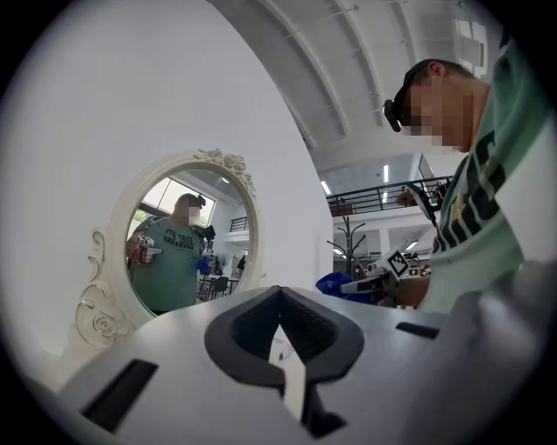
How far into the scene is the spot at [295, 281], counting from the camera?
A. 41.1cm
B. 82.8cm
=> B
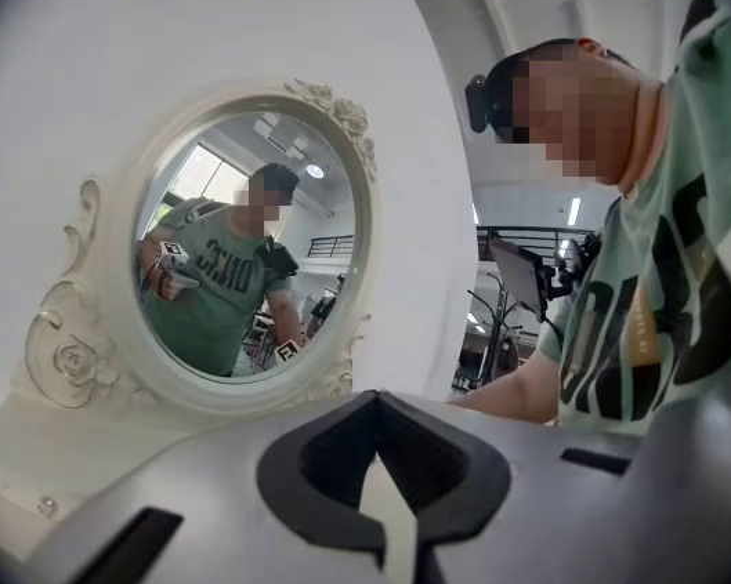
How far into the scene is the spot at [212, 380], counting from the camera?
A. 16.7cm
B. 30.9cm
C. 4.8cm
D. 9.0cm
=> B
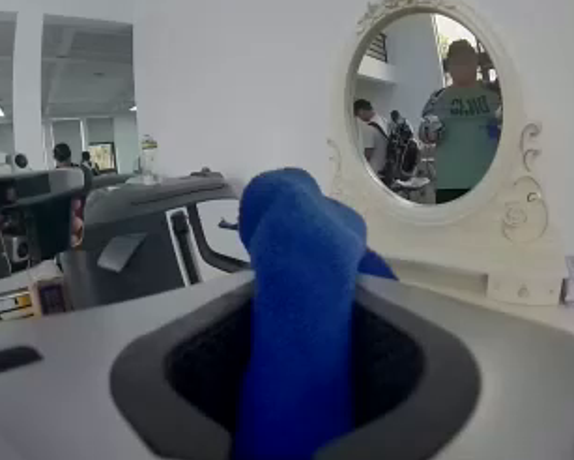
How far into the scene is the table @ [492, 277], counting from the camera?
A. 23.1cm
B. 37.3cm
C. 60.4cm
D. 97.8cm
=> C
